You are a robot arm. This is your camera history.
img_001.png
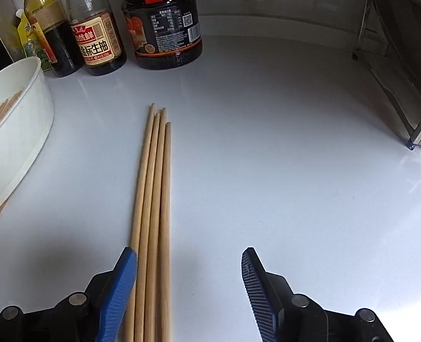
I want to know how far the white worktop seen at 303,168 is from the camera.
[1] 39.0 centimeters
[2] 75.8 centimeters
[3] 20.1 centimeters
3

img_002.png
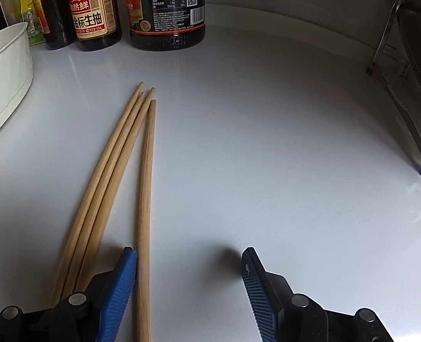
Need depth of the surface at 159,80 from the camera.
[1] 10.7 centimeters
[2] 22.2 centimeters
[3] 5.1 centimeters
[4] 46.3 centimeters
2

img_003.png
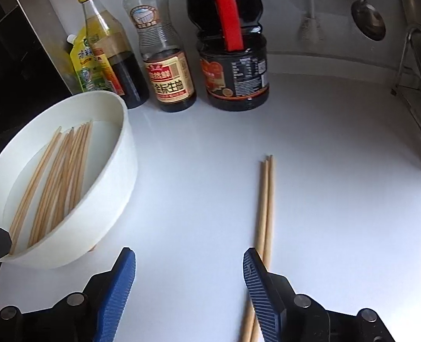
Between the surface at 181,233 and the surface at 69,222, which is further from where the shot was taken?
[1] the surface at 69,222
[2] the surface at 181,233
2

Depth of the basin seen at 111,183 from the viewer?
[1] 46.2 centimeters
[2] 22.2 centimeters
2

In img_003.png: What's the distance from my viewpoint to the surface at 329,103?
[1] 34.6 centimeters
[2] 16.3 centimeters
1

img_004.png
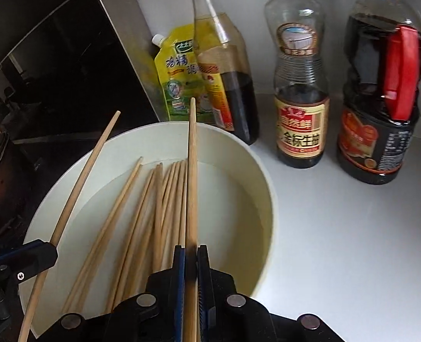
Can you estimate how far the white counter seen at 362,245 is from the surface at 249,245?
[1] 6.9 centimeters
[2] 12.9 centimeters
2

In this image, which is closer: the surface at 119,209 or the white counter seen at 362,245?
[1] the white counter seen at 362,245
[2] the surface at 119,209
1

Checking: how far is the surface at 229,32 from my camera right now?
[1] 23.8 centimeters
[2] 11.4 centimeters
1

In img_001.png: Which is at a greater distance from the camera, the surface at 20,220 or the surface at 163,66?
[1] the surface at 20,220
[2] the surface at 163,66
2

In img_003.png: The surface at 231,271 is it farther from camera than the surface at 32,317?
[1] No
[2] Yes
2

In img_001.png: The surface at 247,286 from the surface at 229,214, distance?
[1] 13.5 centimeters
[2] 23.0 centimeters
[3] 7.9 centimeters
3

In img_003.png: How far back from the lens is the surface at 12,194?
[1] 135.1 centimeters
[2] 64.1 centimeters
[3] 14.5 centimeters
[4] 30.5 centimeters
4

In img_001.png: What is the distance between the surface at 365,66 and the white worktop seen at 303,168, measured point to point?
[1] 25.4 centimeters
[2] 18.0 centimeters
1

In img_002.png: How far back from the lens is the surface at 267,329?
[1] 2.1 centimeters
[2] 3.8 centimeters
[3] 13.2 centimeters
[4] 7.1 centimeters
4

